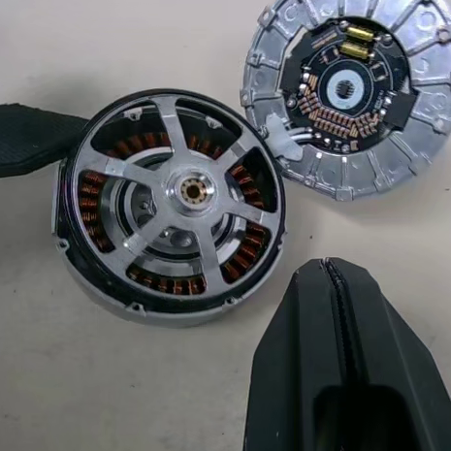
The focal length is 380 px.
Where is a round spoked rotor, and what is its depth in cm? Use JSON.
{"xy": [171, 212], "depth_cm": 13.9}
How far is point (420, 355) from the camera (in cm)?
6.4
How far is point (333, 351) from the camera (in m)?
0.06
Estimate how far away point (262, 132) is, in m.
0.16
